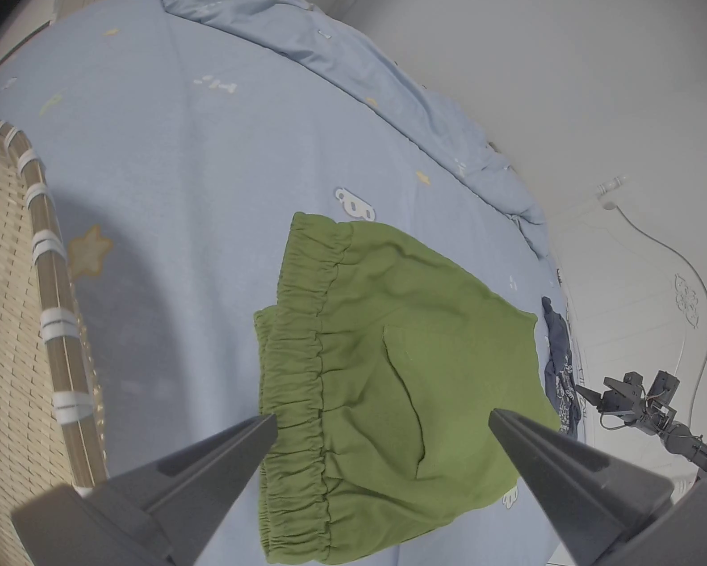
### I'm wondering how far the surface at (413, 304) is from the surface at (387, 148). Round it. Write numbers in words.
twenty-eight centimetres

### How far does the camera sit from the surface at (527, 132)? Round it. Write numbers in words.
one hundred eight centimetres

### So is the surface at (413, 304) further from the camera than 40 centimetres, would you say? Reply YES or NO.
NO

